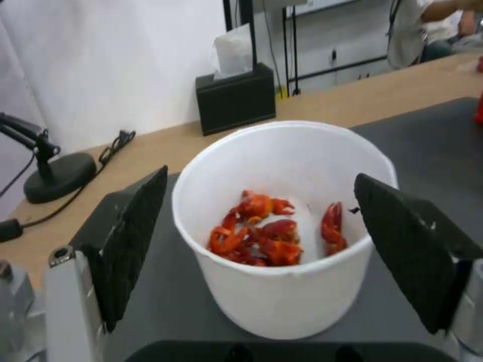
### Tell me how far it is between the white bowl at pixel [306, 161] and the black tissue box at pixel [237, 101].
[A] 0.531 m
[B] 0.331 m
B

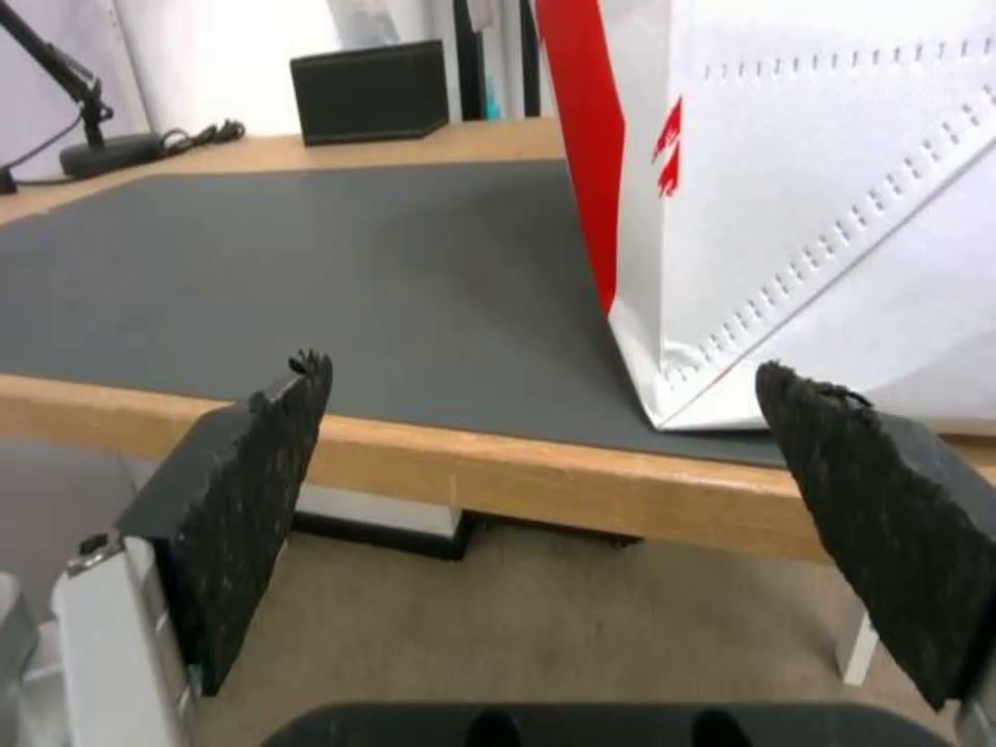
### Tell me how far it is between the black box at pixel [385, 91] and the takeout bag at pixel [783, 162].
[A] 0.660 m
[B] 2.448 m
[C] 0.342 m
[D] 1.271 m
A

